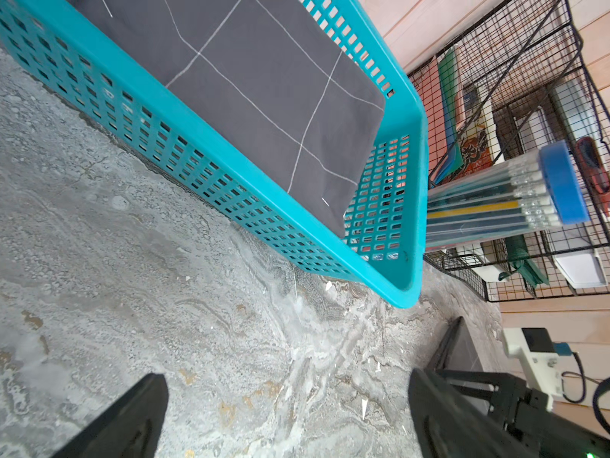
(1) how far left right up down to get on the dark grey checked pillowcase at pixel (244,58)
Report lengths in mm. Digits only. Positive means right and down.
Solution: (-34, -112)
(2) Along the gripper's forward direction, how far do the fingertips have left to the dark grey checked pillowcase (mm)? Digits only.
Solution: 176
